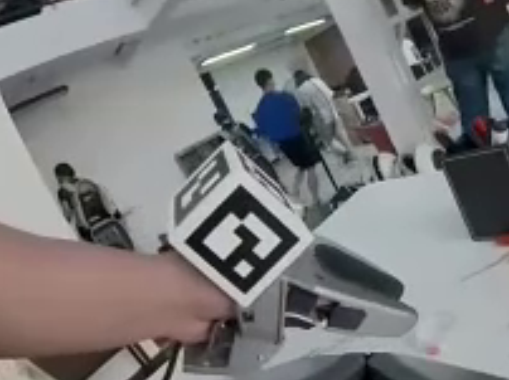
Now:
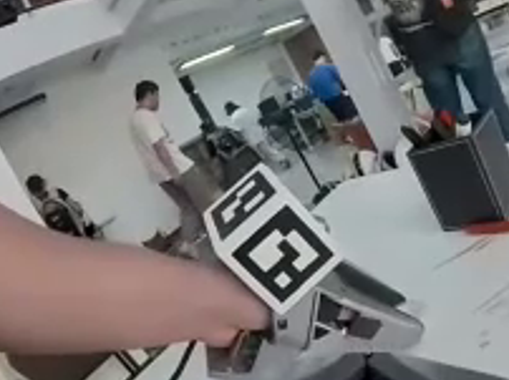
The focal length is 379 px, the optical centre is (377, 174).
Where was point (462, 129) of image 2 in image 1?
[499, 136]
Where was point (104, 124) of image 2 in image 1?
[125, 117]
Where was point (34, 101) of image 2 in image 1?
[55, 93]
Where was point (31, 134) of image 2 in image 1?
[53, 125]
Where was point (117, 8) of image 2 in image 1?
[141, 3]
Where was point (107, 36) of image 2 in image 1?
[130, 31]
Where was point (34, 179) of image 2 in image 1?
[62, 167]
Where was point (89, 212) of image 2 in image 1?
[115, 201]
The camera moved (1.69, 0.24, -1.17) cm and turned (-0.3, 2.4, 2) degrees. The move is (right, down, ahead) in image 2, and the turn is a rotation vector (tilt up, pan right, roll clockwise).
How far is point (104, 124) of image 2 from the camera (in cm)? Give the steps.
In image 1: (125, 117)
Lens distortion: too large to triangulate
Depth ~ 386.4 cm
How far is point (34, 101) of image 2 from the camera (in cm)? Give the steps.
In image 1: (55, 93)
Lens distortion: too large to triangulate
Depth ~ 325.3 cm
